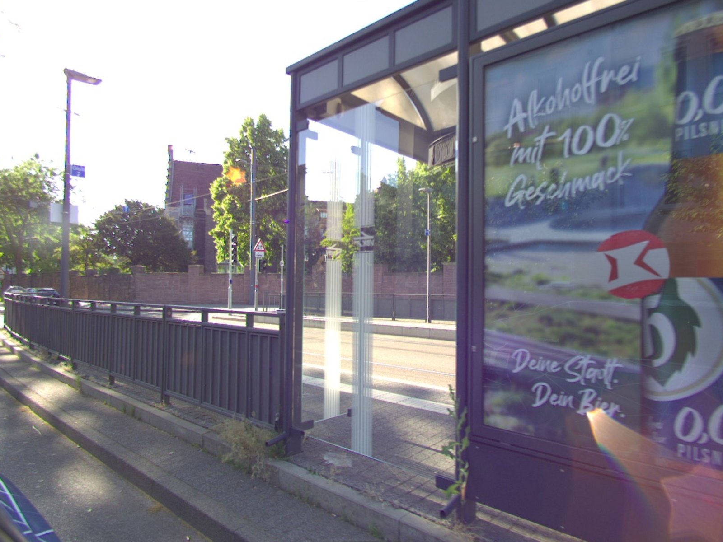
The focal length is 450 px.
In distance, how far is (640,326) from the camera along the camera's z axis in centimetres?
1150

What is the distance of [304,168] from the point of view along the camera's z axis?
3184mm

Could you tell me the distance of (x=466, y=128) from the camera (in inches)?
87.8

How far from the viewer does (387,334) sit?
1410 cm

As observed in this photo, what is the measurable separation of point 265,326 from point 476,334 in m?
8.74

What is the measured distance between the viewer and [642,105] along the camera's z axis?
178 cm

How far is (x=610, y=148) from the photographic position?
1.87 meters

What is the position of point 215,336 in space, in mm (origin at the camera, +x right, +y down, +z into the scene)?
(-4488, 1971, 13898)

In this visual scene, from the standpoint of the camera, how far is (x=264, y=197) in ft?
135

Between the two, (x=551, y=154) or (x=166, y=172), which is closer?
(x=551, y=154)

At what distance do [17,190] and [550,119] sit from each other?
158ft

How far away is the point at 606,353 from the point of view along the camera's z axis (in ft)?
32.5

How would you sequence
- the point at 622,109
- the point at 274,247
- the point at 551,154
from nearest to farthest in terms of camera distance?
the point at 622,109, the point at 551,154, the point at 274,247

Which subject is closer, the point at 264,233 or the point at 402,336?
the point at 402,336

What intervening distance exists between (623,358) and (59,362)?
10.5 m

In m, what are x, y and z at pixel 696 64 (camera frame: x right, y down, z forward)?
(1.24, -0.75, 1.66)

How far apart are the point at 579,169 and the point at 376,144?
1.18 metres

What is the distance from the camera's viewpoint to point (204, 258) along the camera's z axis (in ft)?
183

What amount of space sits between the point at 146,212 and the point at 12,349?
41631mm

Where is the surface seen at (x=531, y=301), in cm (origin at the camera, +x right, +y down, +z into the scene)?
(77, 13, 205)

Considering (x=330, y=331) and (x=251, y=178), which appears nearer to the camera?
(x=330, y=331)

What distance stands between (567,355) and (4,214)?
42.4 meters

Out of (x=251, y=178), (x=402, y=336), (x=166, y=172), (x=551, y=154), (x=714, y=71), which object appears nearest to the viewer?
(x=714, y=71)
